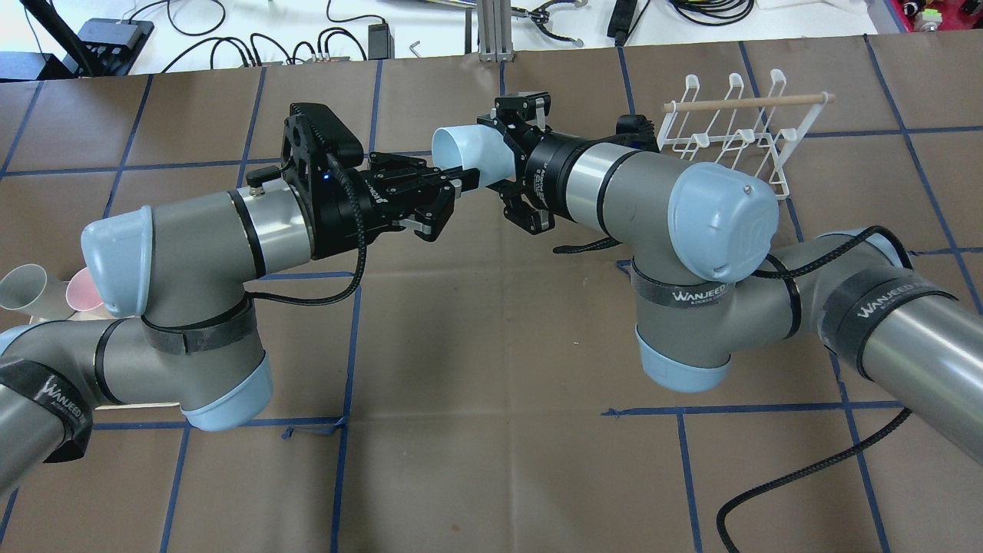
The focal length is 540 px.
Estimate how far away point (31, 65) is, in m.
1.189
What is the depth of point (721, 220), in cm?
34.4
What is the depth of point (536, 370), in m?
0.809
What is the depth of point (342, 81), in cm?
108.1
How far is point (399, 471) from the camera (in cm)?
76.4
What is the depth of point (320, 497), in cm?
75.2
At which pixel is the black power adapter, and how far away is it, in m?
(380, 42), 1.205 m
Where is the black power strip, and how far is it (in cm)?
(621, 15), 120.2 cm
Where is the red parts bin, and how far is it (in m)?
(955, 14), 1.142 m
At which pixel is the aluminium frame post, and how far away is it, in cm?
(494, 34), 100.6 cm
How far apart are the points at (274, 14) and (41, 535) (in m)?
1.131
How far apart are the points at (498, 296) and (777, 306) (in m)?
0.491
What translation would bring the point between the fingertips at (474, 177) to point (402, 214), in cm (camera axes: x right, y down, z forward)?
-6.1, 4.8, -7.9
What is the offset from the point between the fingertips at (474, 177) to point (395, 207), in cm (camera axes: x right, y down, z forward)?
-6.8, 4.2, -7.7
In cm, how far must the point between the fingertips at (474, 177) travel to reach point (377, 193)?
11.2
